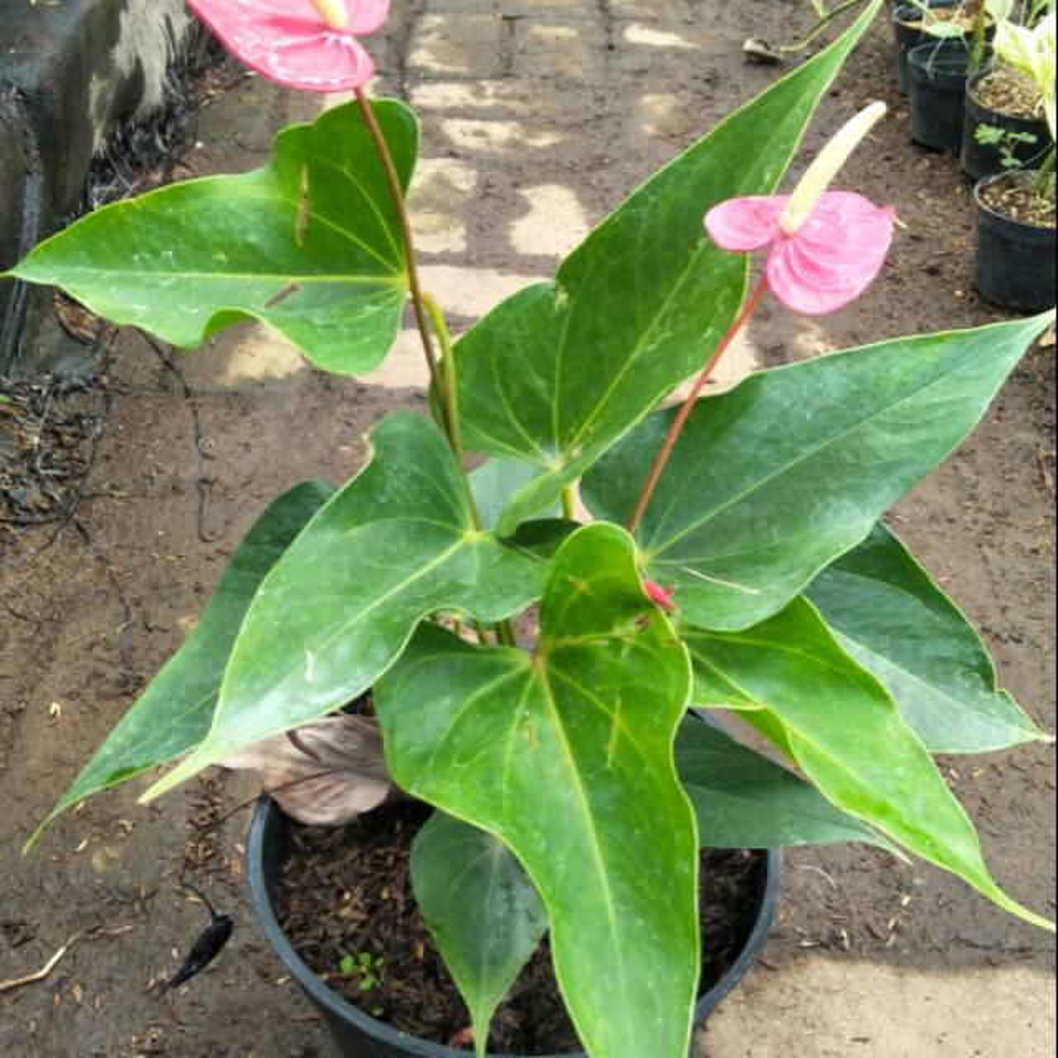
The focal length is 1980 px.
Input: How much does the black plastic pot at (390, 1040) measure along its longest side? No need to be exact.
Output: 232 millimeters
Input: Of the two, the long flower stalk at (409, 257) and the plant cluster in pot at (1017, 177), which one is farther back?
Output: the plant cluster in pot
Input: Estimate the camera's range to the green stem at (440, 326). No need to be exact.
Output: 800 millimeters
